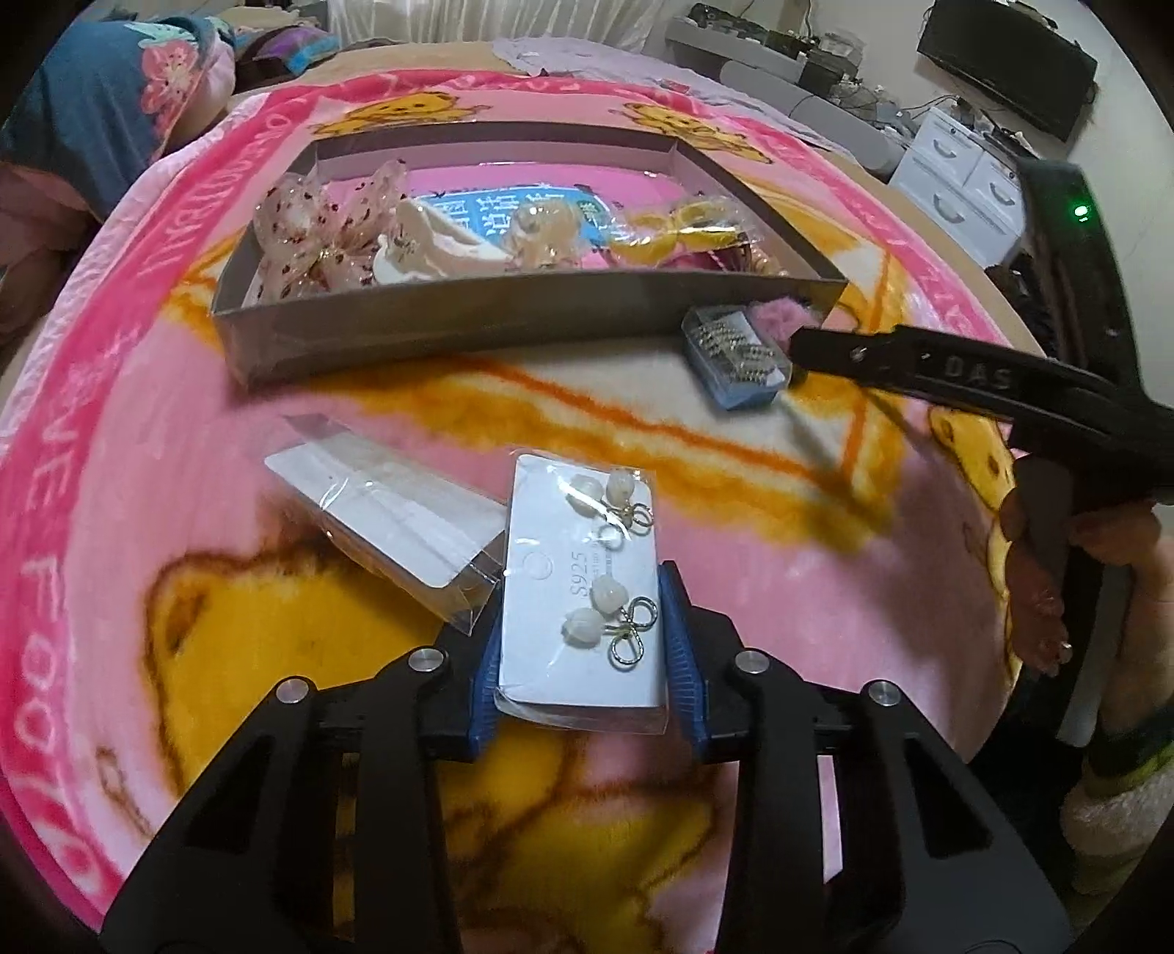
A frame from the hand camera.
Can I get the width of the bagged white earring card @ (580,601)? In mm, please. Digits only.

37

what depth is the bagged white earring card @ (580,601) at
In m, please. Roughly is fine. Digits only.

0.10

